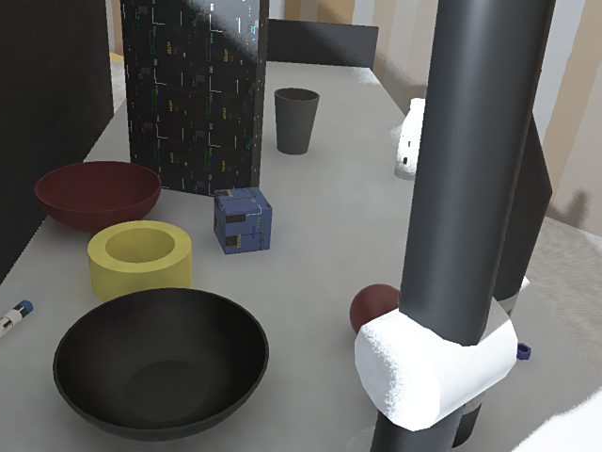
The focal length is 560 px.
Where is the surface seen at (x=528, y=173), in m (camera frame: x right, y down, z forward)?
(0.148, -0.034, 0.368)

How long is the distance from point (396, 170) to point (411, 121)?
92mm

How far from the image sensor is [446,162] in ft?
0.938

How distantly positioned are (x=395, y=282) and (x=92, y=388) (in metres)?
0.372

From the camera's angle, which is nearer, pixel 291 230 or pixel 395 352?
pixel 395 352

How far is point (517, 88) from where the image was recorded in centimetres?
26.6

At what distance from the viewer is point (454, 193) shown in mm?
289

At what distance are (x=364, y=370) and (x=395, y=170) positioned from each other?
0.665 metres

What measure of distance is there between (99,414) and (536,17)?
419 mm

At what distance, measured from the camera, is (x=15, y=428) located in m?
0.457

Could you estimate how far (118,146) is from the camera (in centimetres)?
99.8

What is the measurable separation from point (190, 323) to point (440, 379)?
0.307 meters

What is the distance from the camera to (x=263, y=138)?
43.04 inches

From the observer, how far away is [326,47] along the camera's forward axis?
1.659 meters

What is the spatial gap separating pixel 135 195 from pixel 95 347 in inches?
13.12

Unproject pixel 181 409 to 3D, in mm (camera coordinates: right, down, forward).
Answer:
(-104, 158, 486)

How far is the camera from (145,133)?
82.6cm

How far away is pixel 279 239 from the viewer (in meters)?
0.761

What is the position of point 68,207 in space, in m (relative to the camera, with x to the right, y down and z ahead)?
(-0.319, -0.025, 0.767)
